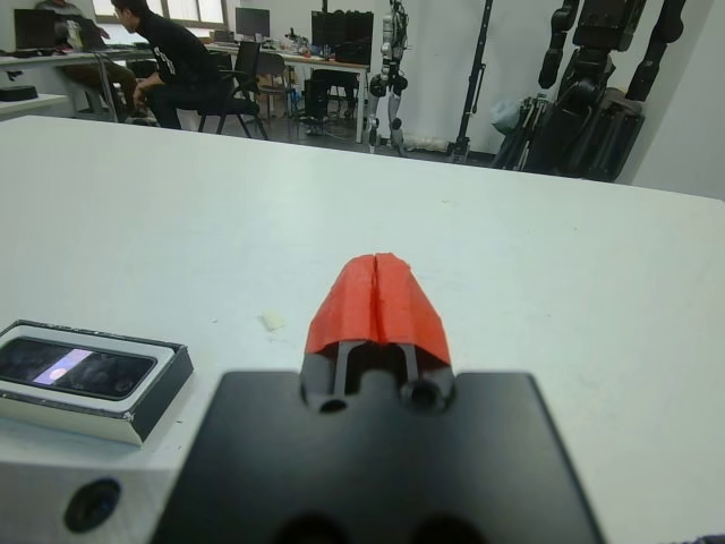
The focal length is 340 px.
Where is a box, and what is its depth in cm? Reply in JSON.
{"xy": [67, 399], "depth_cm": 15.2}
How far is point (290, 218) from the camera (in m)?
0.382
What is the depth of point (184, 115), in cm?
230.5
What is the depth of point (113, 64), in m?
2.290
